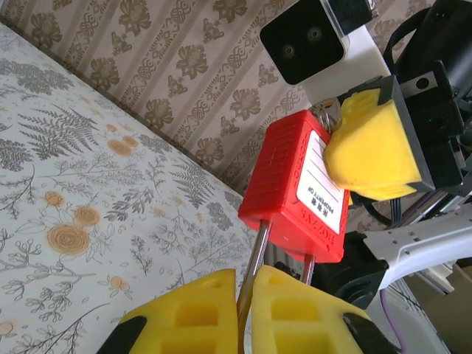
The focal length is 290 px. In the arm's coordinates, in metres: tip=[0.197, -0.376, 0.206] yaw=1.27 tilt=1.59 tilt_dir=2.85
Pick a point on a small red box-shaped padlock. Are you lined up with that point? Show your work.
Small red box-shaped padlock: pixel (292, 195)
Spot straight below the gripper: (244, 282)
Error right in the picture ~ -0.003 m
Error up in the picture ~ 0.007 m
Picture right, in the arm's axes = (cos(yaw), sin(yaw)) = (cos(1.27), sin(1.27)) = (0.296, 0.955)
Picture up, in the arm's axes = (-sin(yaw), cos(yaw)) = (-0.955, 0.296)
Move = error right * picture right + error up * picture up = -0.003 * (0.296, 0.955) + 0.007 * (-0.955, 0.296) = (-0.008, -0.001) m
Goal = tip + move = (0.197, -0.376) + (-0.008, -0.001) = (0.189, -0.377) m
Length of the move = sqrt((-0.008)**2 + (-0.001)**2) = 0.008 m
Lined up (within 0.02 m)? 0.008 < 0.02, so yes
